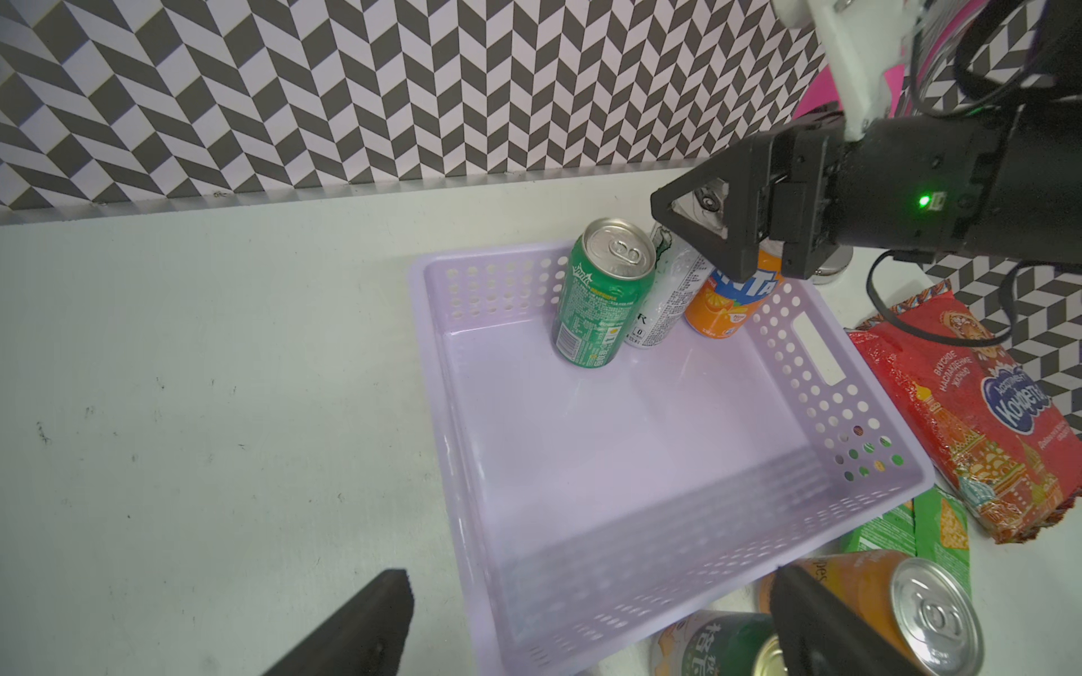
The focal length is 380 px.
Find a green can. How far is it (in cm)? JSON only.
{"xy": [603, 293], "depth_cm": 26.8}
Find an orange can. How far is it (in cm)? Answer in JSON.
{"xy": [731, 299], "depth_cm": 34.8}
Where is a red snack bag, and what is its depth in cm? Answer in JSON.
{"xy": [995, 410], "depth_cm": 38.3}
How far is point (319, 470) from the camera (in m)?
0.27
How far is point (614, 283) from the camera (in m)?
0.26
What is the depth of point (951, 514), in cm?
34.4
